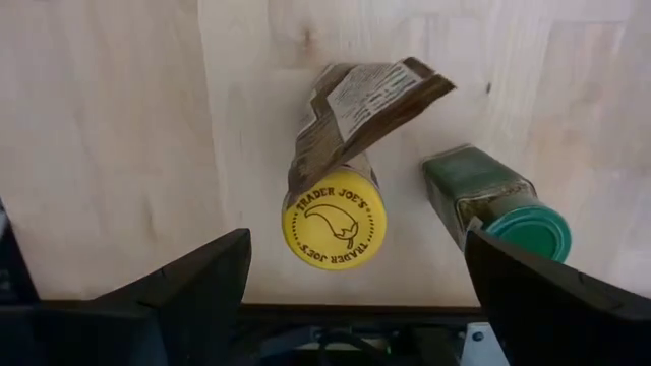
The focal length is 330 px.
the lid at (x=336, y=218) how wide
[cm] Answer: 4.8 centimeters.
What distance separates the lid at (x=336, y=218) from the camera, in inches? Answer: 5.7 inches.
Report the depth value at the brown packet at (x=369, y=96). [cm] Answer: 15.2 centimeters.
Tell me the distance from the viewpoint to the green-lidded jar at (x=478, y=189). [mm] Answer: 180 millimeters.
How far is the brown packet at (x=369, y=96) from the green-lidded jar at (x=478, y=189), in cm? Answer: 8.1 centimeters.
